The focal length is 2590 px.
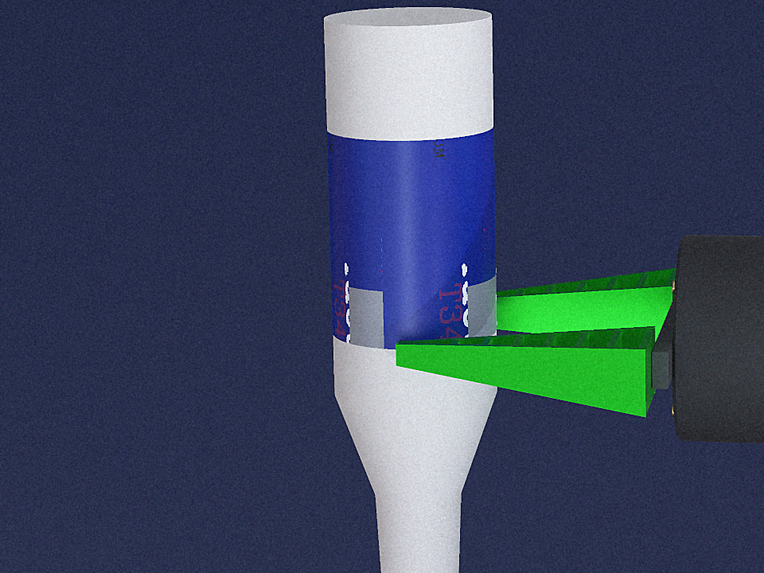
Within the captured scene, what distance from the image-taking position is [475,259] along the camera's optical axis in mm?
921

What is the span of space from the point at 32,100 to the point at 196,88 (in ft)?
0.420

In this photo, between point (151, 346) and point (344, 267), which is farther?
point (151, 346)

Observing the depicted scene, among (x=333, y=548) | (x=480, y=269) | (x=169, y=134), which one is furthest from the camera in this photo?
(x=169, y=134)

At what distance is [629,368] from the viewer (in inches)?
34.15

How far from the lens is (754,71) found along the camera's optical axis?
2003mm

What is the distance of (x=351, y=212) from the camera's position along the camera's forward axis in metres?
0.917

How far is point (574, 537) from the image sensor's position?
1749mm

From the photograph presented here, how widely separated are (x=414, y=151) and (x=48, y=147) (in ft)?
3.659

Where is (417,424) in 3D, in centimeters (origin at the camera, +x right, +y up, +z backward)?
(1.3, -4.9, -92.6)

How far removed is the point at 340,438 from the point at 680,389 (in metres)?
0.924

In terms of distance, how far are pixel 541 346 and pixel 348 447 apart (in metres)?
0.926

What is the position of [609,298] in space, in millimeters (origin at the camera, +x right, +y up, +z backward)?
(85, -5, -963)

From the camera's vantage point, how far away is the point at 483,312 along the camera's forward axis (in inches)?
36.54

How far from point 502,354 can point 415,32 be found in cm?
11.5

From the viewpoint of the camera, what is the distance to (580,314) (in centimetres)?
96.7

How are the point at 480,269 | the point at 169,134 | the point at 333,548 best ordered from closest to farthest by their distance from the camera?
the point at 480,269 < the point at 333,548 < the point at 169,134

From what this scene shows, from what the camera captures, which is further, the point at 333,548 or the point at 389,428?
the point at 333,548

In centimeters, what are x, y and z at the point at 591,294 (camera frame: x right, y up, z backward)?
(7.8, -0.3, -96.4)

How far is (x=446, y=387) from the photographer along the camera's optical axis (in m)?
0.923

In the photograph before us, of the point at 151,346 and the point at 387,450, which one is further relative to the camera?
the point at 151,346

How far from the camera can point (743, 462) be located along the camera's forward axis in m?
1.781

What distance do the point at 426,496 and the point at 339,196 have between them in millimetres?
115
